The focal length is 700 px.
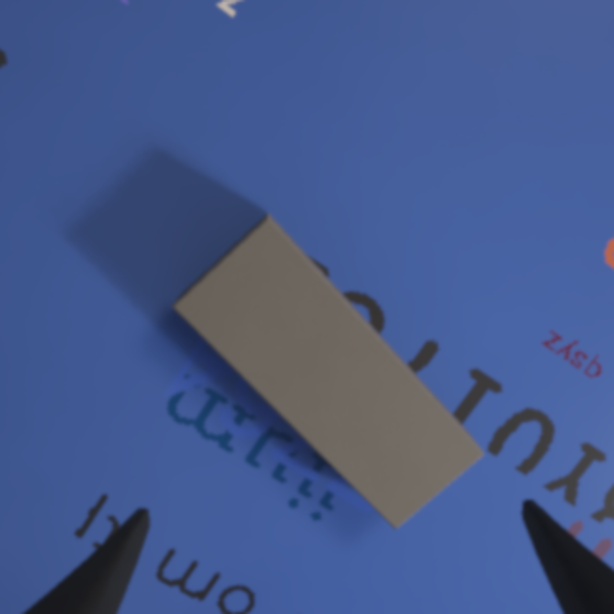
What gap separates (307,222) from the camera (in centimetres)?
21.3

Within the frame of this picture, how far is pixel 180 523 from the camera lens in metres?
0.229

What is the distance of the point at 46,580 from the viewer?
0.758 ft

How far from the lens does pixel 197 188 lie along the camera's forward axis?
0.210 meters

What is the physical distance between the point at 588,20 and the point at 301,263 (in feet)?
0.357

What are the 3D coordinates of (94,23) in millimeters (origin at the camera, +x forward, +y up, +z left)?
(200, 76, 57)

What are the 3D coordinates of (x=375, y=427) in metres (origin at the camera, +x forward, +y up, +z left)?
(0.206, -0.036, -0.021)

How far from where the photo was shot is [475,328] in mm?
222

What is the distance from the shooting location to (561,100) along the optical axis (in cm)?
21.0

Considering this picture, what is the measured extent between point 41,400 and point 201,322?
62mm

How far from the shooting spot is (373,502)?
0.692 feet

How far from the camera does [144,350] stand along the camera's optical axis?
218 millimetres

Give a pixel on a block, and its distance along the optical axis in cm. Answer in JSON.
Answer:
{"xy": [328, 372], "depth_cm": 20.2}

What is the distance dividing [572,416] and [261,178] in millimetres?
127
